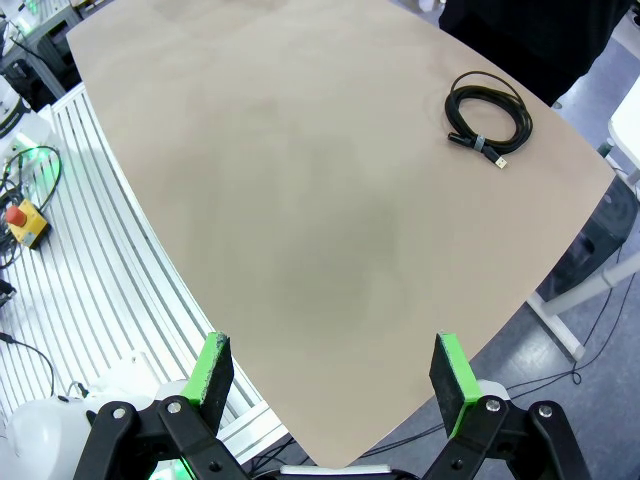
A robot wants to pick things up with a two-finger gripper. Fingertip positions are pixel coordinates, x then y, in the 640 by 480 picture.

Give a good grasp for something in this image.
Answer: [[505, 133], [531, 147]]

